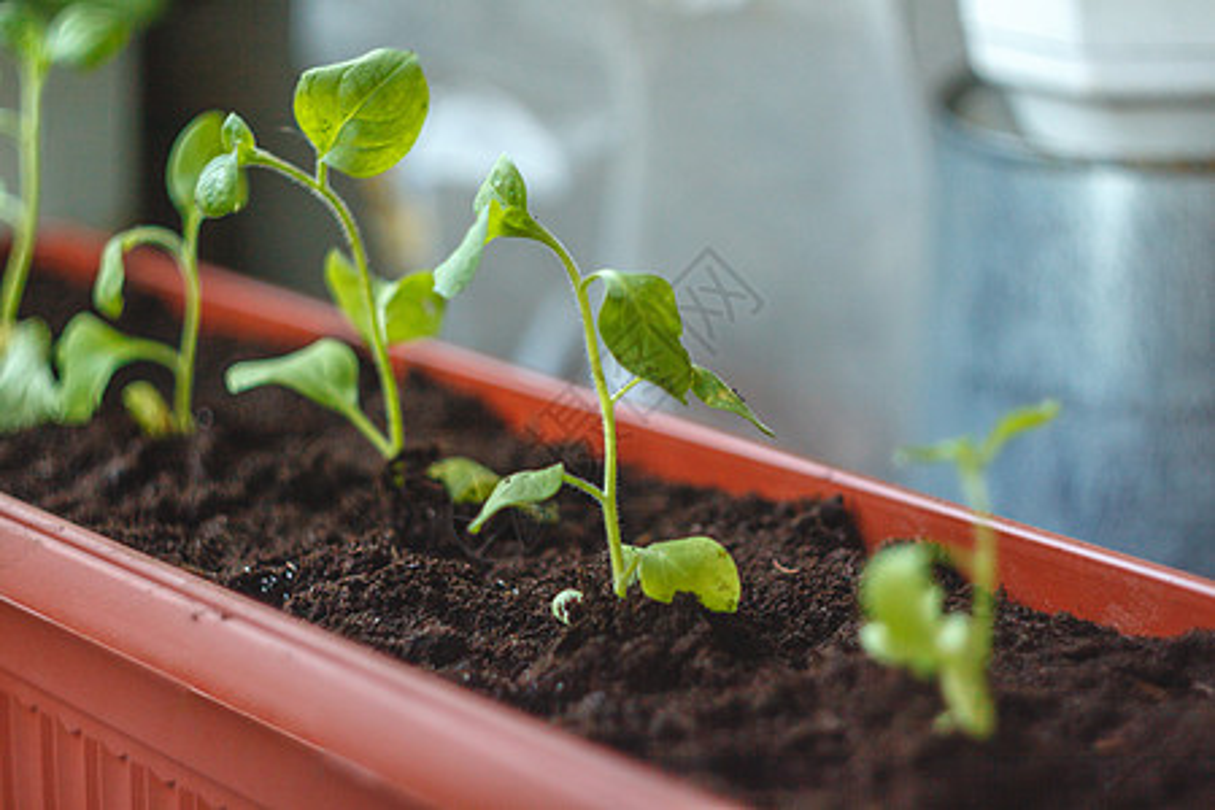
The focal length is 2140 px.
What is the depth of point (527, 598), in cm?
52.0
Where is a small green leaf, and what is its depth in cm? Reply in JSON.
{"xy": [487, 225], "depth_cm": 47.8}
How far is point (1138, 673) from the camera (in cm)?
46.6
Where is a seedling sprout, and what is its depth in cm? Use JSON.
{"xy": [635, 352], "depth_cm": 46.9}
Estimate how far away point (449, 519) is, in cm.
56.2
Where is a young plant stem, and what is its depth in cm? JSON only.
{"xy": [603, 411], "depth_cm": 49.6}
